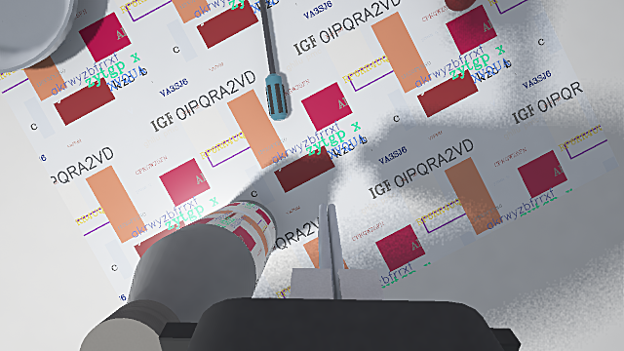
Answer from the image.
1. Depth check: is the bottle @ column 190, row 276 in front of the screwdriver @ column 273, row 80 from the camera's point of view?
Yes.
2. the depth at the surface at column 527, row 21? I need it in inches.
10.8 inches.
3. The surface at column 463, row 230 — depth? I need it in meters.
0.283 meters.
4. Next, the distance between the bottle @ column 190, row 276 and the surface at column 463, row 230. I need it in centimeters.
25.3 centimeters.
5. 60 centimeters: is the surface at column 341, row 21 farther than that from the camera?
No.
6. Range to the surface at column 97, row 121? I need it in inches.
10.9 inches.
